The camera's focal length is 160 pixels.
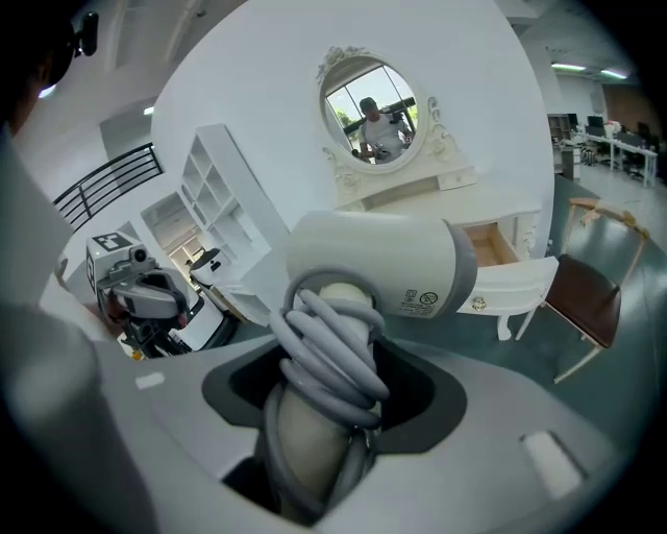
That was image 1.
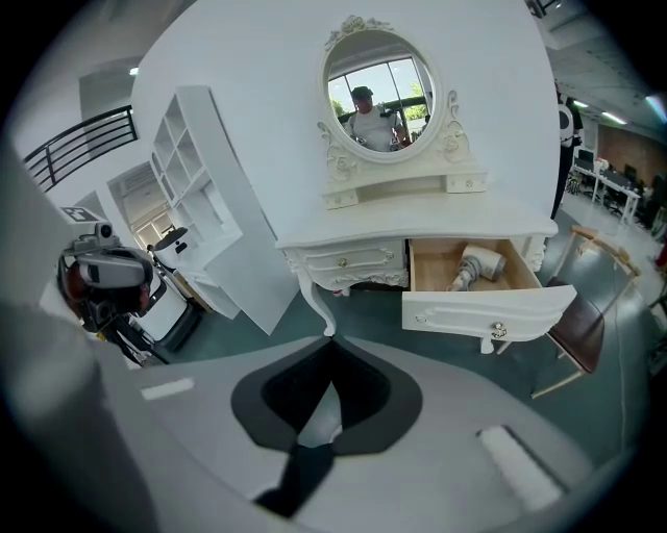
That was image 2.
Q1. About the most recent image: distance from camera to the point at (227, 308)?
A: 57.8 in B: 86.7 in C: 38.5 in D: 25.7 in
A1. A

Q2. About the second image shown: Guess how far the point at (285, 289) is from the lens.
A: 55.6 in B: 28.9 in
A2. A

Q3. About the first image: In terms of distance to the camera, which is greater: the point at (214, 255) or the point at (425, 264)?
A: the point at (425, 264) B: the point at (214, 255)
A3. B

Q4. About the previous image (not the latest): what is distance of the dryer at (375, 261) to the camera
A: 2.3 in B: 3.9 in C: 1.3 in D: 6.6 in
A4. B

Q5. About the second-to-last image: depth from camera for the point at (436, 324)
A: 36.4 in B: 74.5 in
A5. A

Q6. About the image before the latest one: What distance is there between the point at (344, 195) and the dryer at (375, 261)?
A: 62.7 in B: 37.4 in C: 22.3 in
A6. B

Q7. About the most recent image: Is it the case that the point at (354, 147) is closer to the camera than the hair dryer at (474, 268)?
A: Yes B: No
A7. B

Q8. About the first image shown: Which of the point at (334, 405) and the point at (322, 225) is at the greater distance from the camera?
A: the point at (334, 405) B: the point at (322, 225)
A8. B

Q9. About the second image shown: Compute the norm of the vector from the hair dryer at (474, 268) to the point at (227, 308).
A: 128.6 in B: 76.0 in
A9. B

